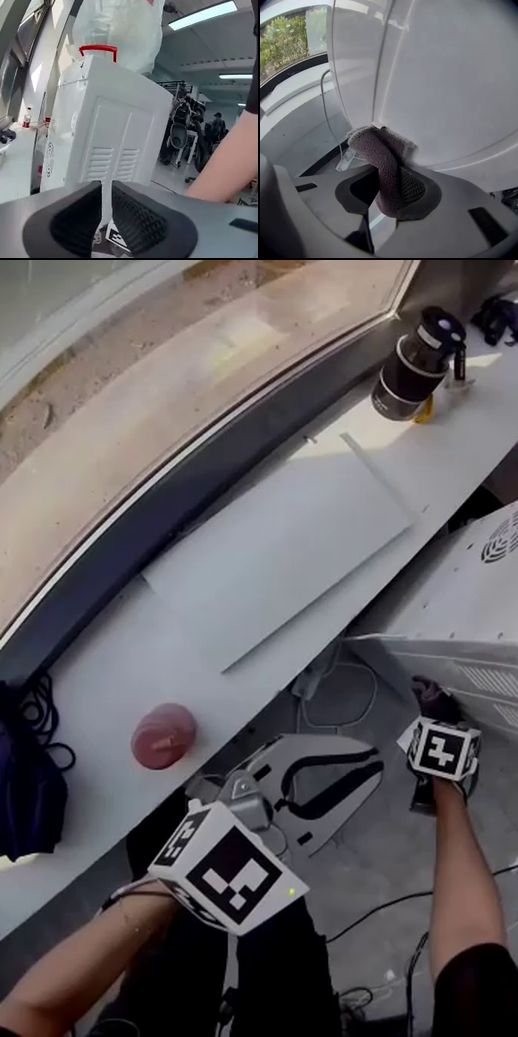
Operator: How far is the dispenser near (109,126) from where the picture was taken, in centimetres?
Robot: 27.3 centimetres
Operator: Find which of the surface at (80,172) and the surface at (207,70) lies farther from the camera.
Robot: The surface at (207,70)
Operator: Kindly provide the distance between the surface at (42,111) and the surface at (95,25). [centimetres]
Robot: 139.0 centimetres
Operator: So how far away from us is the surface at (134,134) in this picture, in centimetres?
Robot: 32.4 centimetres
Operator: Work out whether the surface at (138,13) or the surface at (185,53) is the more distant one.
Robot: The surface at (185,53)
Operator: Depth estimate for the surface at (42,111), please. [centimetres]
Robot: 133.9 centimetres
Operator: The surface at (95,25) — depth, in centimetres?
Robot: 28.5 centimetres
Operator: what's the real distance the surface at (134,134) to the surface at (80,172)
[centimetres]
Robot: 14.7 centimetres
